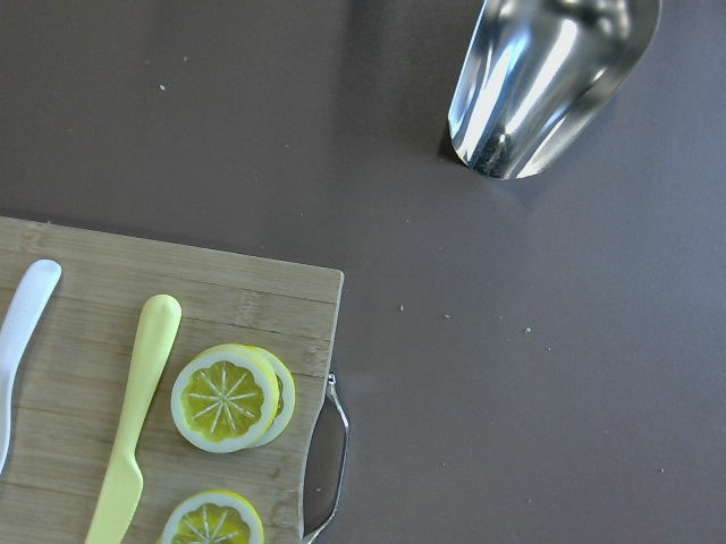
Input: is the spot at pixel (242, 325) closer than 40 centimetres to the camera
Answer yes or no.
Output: yes
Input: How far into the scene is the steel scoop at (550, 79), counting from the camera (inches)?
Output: around 12 inches
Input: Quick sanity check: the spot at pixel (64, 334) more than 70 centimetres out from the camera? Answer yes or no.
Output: no
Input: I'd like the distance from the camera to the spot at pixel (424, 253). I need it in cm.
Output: around 33 centimetres
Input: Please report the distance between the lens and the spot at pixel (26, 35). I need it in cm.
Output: around 33 centimetres
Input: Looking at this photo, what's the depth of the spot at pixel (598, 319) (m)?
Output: around 0.33 metres
